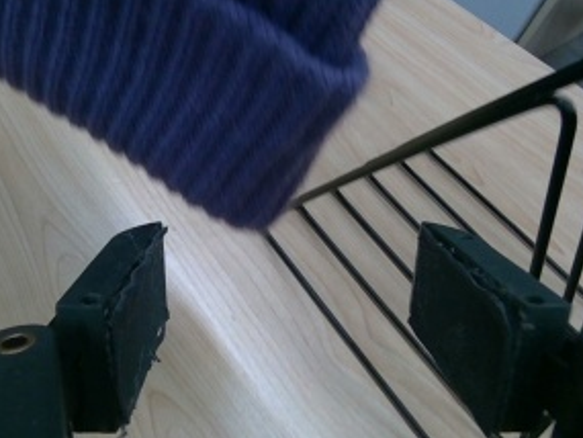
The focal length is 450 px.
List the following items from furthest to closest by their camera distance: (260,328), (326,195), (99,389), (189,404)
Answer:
(326,195), (260,328), (189,404), (99,389)

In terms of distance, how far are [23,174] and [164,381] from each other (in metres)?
0.172

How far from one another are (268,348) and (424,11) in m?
0.398

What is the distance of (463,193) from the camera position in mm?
343

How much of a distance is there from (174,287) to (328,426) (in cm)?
11.5

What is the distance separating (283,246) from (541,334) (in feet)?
0.739

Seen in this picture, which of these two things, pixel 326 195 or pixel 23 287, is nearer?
pixel 23 287

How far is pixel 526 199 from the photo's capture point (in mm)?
350

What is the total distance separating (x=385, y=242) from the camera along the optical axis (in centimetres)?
30.5

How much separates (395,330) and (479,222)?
0.114m

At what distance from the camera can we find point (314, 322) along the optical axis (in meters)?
0.264

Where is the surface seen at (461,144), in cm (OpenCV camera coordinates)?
(13.6, -6.0, 37.1)

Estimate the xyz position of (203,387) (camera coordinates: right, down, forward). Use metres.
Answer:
(-0.047, 0.090, 0.232)

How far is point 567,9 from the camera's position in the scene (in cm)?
137.0

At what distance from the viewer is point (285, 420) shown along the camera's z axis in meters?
0.230

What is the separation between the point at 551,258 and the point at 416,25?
0.266 m

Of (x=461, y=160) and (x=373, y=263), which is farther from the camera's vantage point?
(x=461, y=160)

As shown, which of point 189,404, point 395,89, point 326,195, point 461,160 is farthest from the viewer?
point 395,89

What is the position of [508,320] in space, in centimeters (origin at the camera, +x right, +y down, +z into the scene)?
(3.3, 1.5, 7.0)

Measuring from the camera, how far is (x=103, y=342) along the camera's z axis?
0.062 meters

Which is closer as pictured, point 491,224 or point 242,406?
point 242,406

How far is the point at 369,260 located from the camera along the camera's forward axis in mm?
295

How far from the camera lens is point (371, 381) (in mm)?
250
